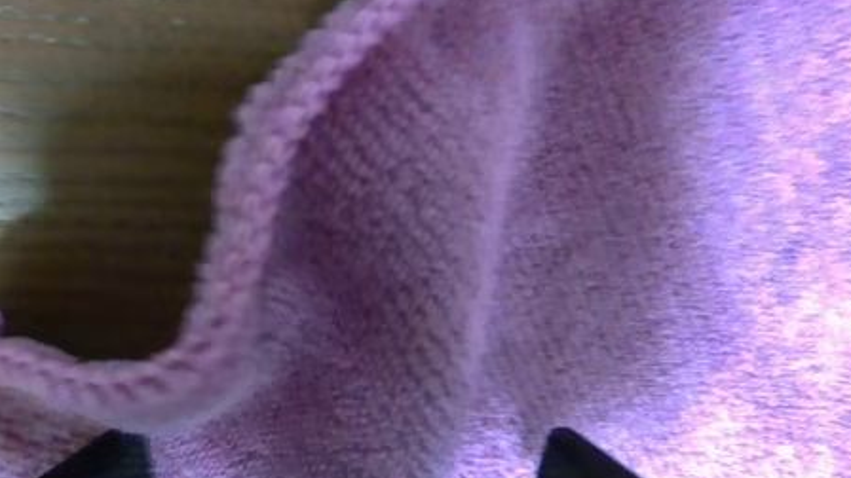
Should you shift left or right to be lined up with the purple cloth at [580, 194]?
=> Right
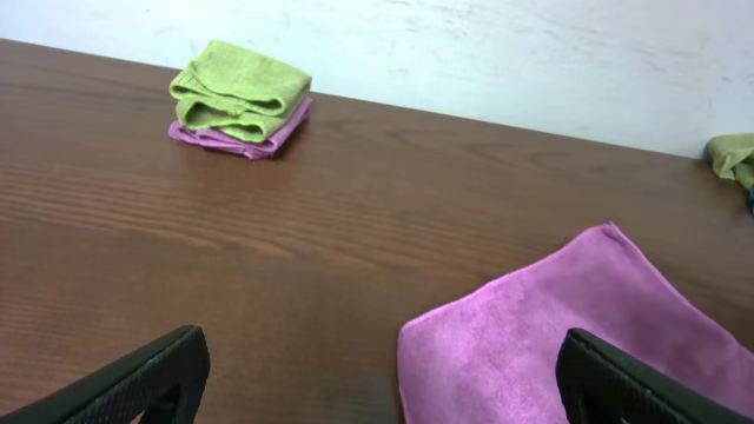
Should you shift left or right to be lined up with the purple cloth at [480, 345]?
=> Right
